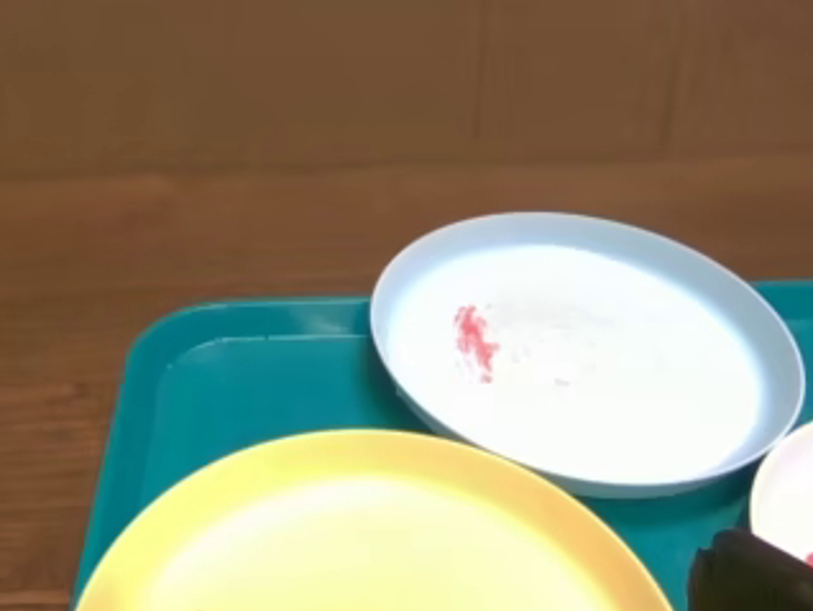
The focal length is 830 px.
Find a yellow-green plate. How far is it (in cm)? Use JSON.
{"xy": [366, 581], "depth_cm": 29.0}
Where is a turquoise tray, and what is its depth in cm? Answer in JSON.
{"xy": [251, 371], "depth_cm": 39.7}
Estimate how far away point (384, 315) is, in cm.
38.7
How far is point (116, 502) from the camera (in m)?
0.319
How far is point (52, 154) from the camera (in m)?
0.621
